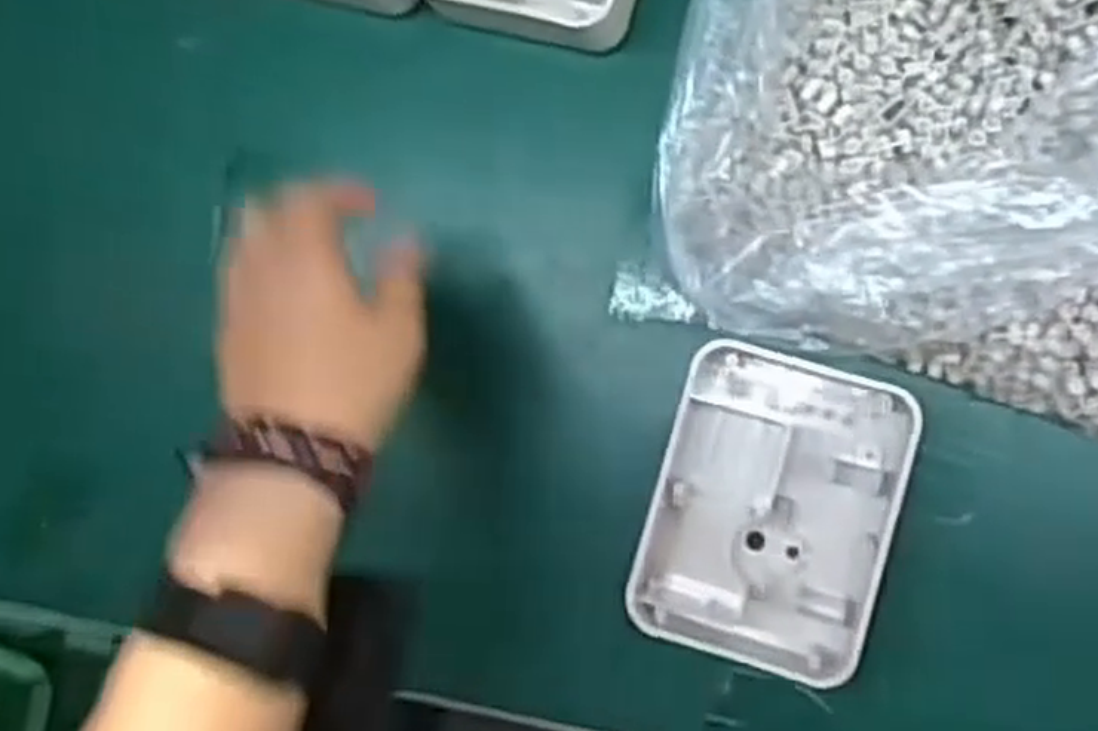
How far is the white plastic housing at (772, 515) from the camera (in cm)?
49.5
